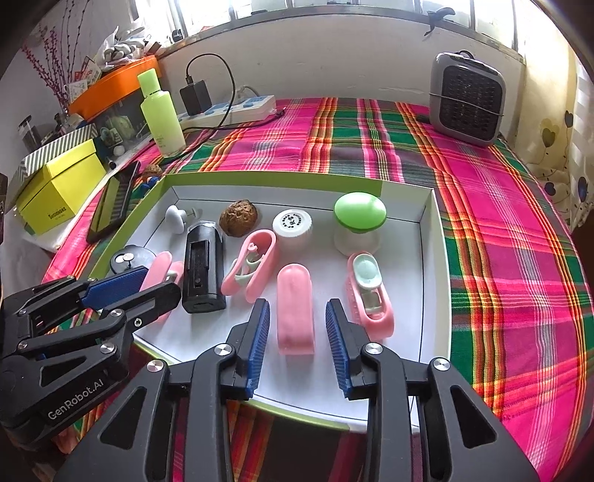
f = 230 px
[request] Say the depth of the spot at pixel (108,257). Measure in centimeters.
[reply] Estimated at 14.6cm.
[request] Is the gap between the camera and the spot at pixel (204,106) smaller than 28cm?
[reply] No.
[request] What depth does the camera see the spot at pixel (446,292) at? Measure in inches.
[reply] 3.6in.
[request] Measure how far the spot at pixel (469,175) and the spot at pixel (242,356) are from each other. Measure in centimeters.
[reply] The distance is about 27.7cm.
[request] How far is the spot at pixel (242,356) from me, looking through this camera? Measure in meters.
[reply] I'd estimate 0.076m.
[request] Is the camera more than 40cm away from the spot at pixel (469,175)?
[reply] No.
